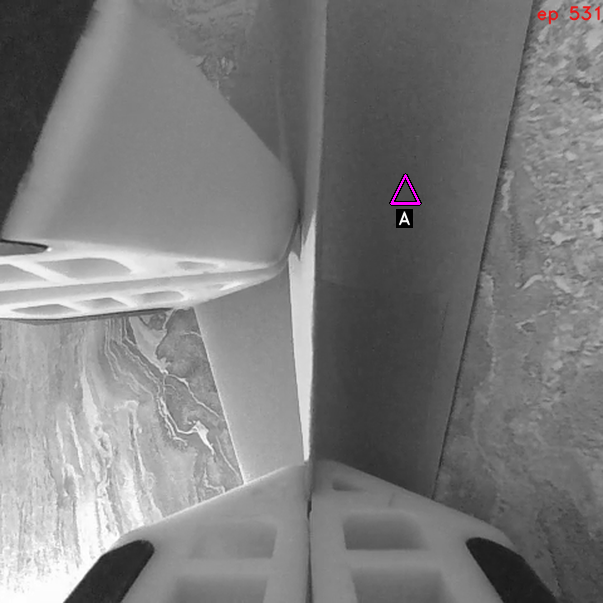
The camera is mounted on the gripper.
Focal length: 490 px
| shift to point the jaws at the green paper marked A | Right: 0.8 in, up: 2.0 in. |
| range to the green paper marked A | 4.0 in. |
